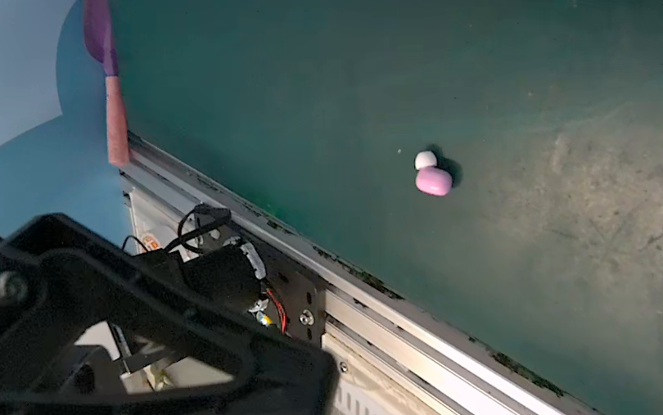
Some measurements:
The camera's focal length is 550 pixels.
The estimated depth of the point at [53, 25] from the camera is 63.3 cm.
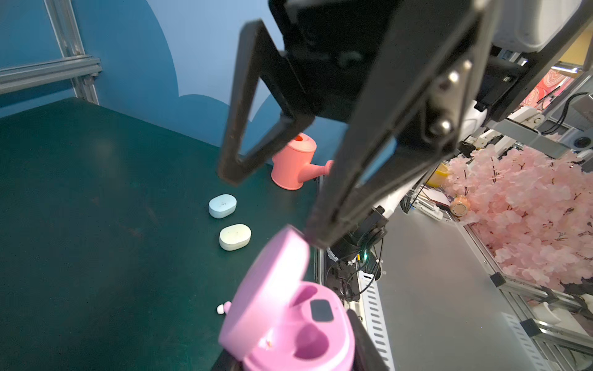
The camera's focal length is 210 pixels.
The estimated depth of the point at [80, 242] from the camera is 31.2 cm.
